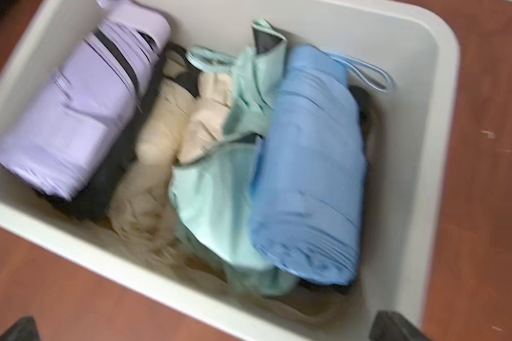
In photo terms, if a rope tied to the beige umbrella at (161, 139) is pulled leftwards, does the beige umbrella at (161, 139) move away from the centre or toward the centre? Away from the centre.
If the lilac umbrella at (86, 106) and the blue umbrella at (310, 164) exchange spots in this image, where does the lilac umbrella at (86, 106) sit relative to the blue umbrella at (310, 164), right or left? Right.
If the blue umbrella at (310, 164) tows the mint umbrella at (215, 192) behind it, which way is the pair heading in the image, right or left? Right.
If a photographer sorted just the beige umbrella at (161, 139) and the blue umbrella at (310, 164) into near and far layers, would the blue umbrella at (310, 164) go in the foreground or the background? The foreground.
